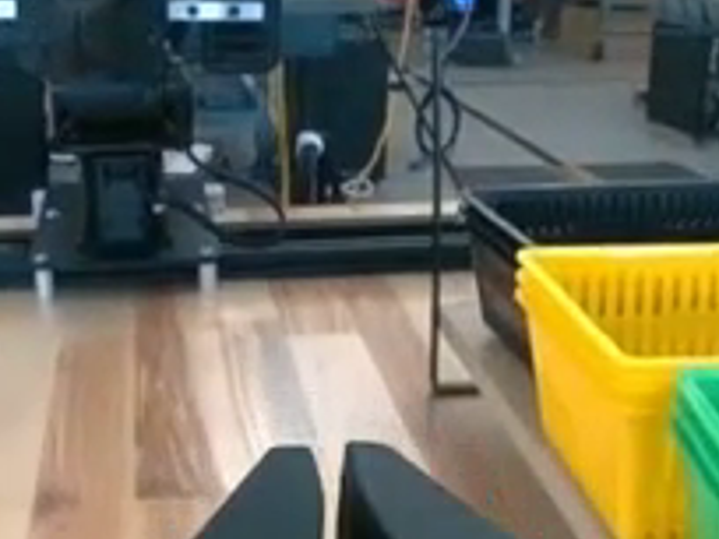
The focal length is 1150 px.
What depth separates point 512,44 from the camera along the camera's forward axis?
4606 mm

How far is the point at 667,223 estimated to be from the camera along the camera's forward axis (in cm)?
60.1

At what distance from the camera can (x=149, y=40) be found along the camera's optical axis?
562 mm

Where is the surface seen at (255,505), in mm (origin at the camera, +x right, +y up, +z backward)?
(-8, -18, -88)

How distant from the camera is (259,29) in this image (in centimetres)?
59.9

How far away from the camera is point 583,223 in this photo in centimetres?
60.1

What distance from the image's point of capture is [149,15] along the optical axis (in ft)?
1.831

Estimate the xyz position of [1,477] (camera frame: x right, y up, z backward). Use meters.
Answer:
(-0.162, -0.094, -0.499)

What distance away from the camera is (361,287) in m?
0.767

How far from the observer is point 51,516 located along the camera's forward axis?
0.470 m

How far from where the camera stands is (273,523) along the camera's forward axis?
0.084 m

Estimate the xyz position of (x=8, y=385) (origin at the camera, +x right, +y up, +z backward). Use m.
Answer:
(-0.190, -0.063, -0.598)
